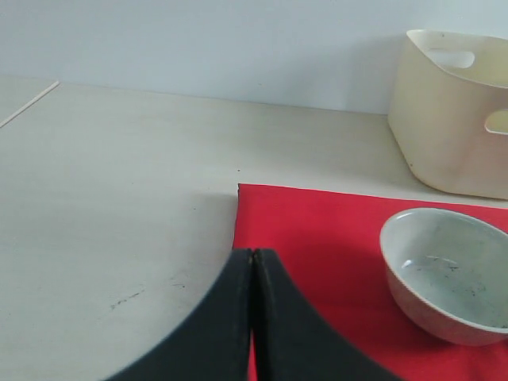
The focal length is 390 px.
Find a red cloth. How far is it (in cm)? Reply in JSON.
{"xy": [323, 233], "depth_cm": 38.7}
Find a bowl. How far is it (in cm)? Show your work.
Pixel: (445, 255)
Edges: (444, 209), (444, 339)
Span in the image = 339 - 209 = 130 px
Actual span ≈ 10.9 cm
Distance = focal length × actual span / span in the image = 390 × 10.9 / 130 = 32.7 cm
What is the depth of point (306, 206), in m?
0.420
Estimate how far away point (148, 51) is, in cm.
64.7
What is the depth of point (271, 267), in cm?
10.2
